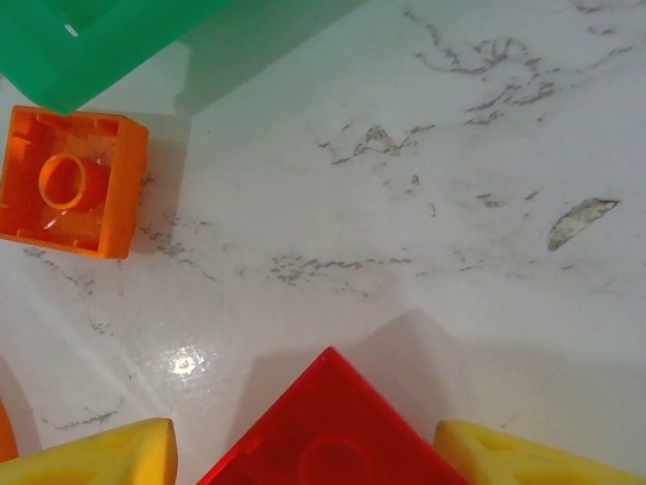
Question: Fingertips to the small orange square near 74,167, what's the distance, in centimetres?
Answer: 8.2 cm

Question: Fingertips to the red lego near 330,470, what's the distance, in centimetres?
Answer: 1.5 cm

